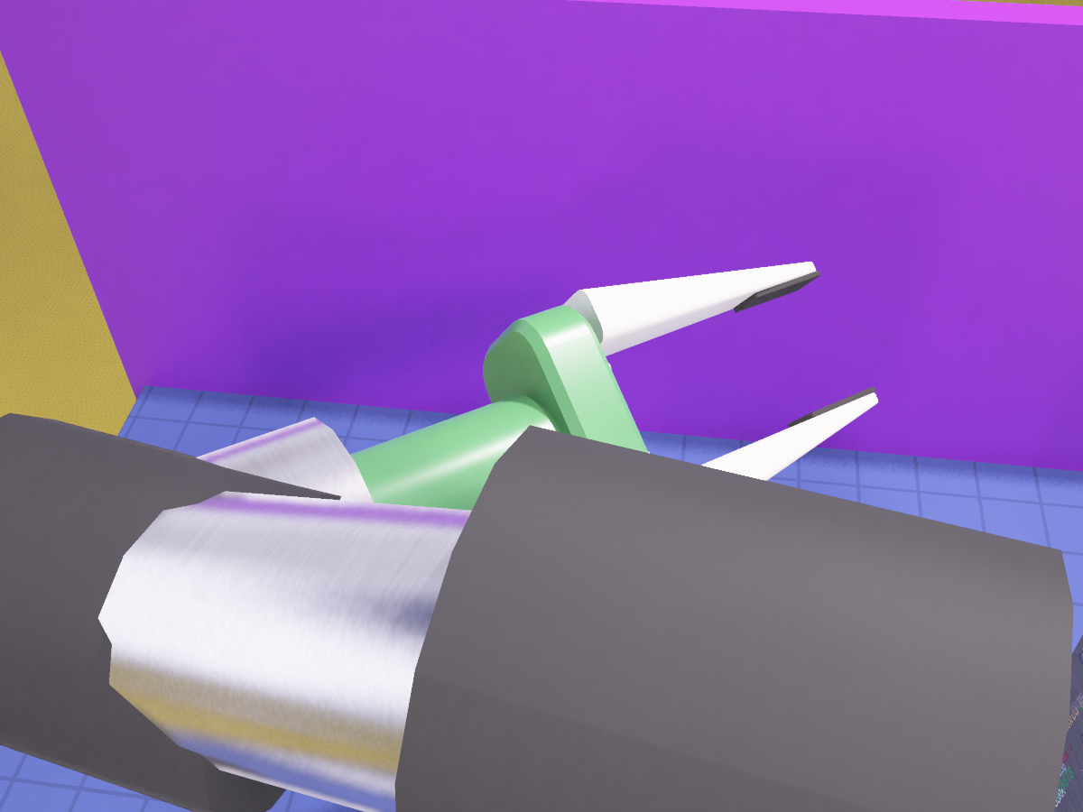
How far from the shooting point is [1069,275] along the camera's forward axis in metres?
0.692

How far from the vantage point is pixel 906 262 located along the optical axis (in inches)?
27.68

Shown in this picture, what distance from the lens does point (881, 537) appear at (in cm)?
21.7

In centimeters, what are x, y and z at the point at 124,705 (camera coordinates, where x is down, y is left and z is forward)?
(7.8, 10.9, 30.4)

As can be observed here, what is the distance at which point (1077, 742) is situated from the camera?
1.685 ft

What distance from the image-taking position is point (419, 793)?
21.0cm

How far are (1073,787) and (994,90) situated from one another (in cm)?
34.9

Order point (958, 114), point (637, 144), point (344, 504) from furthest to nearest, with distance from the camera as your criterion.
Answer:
point (637, 144) → point (958, 114) → point (344, 504)

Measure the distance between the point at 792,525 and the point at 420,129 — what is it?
51.7 cm

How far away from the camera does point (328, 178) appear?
72.1 centimetres

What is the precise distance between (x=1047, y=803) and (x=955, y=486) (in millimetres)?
650

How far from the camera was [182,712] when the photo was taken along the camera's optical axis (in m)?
0.290

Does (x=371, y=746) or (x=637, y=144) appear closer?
(x=371, y=746)

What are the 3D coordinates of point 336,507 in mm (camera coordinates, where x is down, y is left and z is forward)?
(26, 52, 298)

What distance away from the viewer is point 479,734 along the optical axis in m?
0.205

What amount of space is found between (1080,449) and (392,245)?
0.483m

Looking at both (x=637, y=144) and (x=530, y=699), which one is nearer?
(x=530, y=699)

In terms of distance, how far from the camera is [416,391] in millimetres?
848

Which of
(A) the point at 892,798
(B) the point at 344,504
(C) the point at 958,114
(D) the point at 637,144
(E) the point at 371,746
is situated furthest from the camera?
(D) the point at 637,144

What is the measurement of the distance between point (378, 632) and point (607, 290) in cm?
20.3

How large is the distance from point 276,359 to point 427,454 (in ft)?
1.609

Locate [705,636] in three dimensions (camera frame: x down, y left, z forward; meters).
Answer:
(0.040, -0.028, 0.201)
